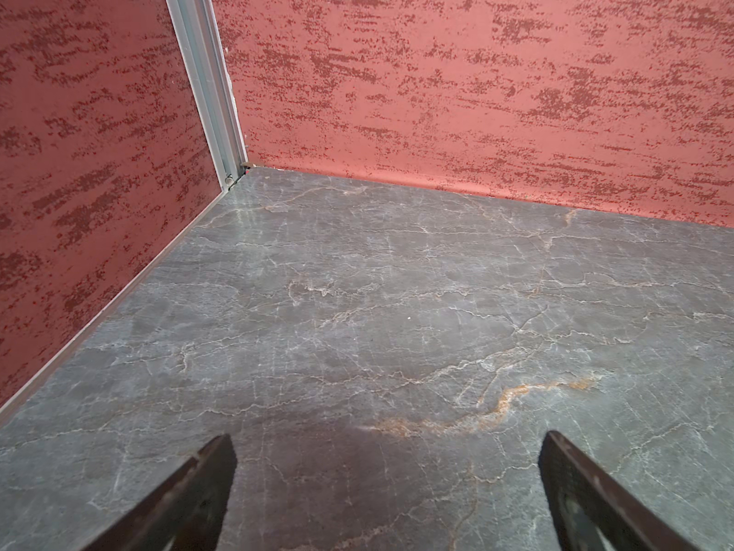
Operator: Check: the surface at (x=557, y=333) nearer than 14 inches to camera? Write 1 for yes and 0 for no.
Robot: 1
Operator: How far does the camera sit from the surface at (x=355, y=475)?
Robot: 7.0 inches
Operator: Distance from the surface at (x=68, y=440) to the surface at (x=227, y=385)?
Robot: 3.4 inches
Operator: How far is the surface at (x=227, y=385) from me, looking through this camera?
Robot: 8.5 inches
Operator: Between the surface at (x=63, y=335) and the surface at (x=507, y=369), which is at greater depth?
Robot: the surface at (x=63, y=335)
